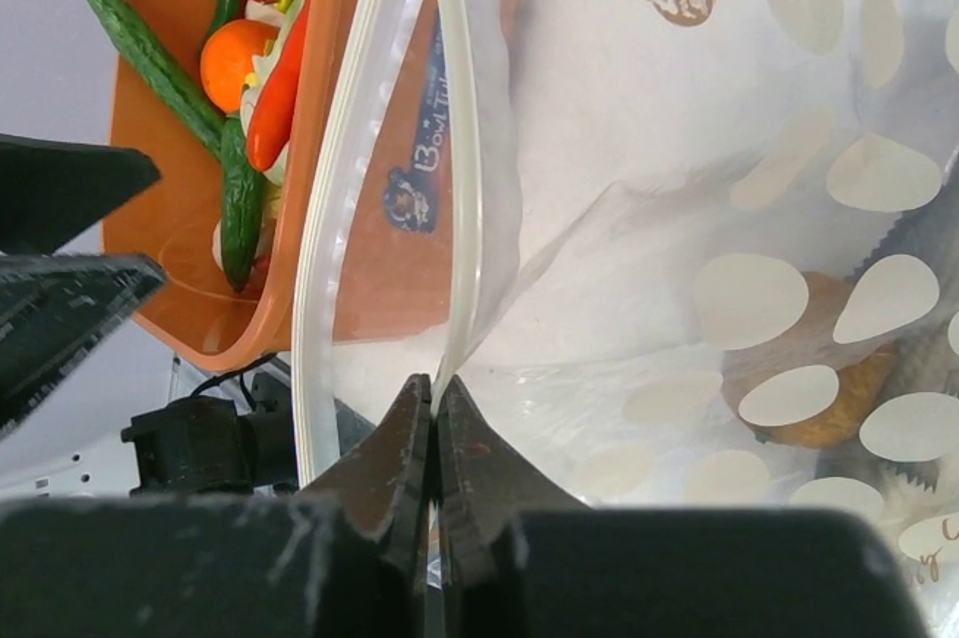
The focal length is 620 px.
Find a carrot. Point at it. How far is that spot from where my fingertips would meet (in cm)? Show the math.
Where the fingertips would meet: pixel (430, 378), depth ~ 14.9 cm
Carrot: pixel (268, 132), depth ~ 28.1 cm
Forward = object depth - fingertip depth = 28.1 - 14.9 = 13.2 cm
Right of the fingertips ~ -7.4 cm
Down from the fingertips ~ -9.6 cm
Distance = sqrt(forward**2 + right**2 + down**2) = sqrt(13.2**2 + (-7.4)**2 + (-9.6)**2) = 17.9 cm
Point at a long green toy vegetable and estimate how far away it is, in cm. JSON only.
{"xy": [131, 34], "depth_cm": 44.4}
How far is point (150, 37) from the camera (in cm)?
45.2
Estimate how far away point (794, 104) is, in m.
0.288
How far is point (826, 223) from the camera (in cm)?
27.2
